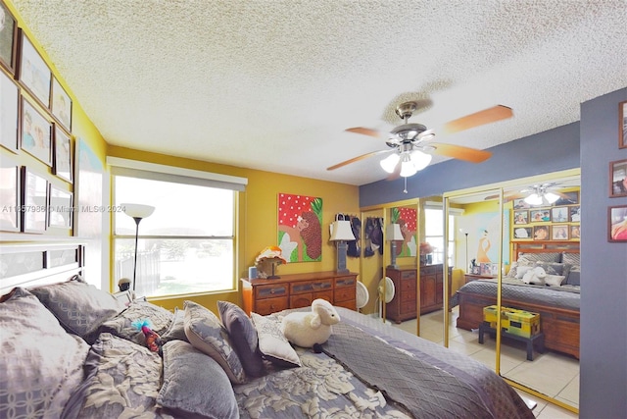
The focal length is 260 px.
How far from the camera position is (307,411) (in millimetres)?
1042

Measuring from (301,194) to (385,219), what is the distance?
1.39 meters

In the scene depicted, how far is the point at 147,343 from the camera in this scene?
4.20 ft

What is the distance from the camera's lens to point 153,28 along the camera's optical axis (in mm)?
1196

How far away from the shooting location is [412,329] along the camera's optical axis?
3.67 meters

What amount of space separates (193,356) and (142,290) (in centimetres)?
227

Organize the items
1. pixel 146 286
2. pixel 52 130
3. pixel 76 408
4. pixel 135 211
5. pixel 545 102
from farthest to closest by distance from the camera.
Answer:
pixel 146 286 > pixel 135 211 > pixel 545 102 > pixel 52 130 > pixel 76 408

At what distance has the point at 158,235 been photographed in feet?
9.87

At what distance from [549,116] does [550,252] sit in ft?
3.93

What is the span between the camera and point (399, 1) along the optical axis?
1.05 meters

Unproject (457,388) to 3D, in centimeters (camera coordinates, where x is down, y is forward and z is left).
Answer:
(81, 119, -65)

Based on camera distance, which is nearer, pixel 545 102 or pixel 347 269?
pixel 545 102

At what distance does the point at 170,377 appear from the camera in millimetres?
954

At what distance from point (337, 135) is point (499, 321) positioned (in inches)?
96.0

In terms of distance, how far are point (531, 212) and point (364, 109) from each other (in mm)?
1959

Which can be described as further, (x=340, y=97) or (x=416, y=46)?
(x=340, y=97)

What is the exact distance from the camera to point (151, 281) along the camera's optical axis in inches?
116

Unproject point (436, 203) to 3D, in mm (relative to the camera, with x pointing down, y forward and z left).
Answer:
(-75, 3312, -1566)

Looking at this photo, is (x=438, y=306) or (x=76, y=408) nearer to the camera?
(x=76, y=408)

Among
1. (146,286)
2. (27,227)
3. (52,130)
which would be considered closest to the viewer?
(27,227)

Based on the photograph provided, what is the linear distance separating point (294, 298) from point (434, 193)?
221 centimetres

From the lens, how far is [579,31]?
1212 millimetres

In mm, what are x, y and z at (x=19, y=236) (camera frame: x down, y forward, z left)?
(115, 1086, 1229)
